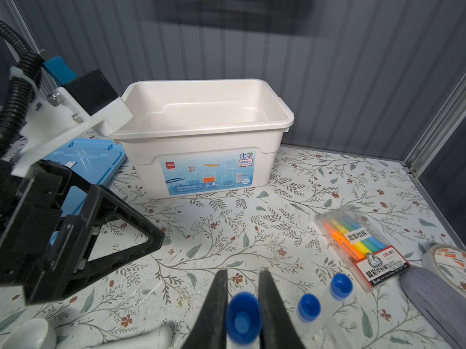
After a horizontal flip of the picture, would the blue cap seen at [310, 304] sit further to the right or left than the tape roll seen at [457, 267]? right
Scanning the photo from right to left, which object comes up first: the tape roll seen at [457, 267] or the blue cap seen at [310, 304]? the tape roll
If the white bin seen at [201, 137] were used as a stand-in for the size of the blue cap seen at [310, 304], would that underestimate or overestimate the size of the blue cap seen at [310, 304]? overestimate
